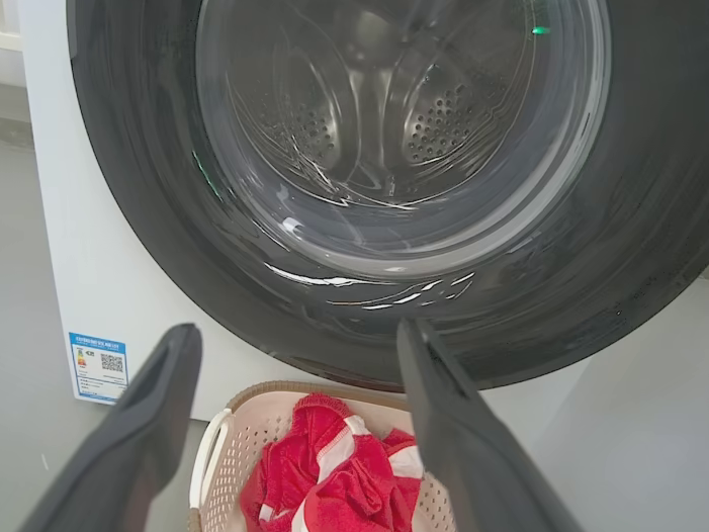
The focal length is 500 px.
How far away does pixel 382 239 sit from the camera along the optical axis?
0.503 metres

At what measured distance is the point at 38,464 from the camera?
0.567m

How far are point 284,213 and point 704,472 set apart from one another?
2.648 ft

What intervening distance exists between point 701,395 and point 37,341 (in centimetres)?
121.0

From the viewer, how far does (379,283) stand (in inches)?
18.96

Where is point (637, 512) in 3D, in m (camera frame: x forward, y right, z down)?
(0.706, 0.406, 0.353)

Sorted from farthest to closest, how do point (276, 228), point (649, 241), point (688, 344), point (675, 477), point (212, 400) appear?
point (688, 344)
point (675, 477)
point (212, 400)
point (276, 228)
point (649, 241)

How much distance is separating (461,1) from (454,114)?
0.094 meters

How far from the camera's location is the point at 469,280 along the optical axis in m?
0.472

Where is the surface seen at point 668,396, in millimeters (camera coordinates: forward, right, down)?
(954, 596, 250)

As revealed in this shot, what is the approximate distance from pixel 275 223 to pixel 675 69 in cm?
34.2

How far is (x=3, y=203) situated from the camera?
103.2cm

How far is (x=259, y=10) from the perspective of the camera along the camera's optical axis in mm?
417

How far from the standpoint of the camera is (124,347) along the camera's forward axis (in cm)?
57.9

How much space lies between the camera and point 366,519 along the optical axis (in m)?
0.421

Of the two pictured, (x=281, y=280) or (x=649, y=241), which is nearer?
(x=649, y=241)

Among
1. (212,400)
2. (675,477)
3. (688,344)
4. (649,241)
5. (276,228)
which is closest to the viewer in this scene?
(649,241)

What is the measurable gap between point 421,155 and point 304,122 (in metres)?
0.117

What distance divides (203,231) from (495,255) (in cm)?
27.3

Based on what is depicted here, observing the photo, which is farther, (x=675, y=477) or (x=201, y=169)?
(x=675, y=477)

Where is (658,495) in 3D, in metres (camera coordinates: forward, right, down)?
(0.742, 0.457, 0.344)

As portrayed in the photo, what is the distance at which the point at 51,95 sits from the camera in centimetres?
42.6
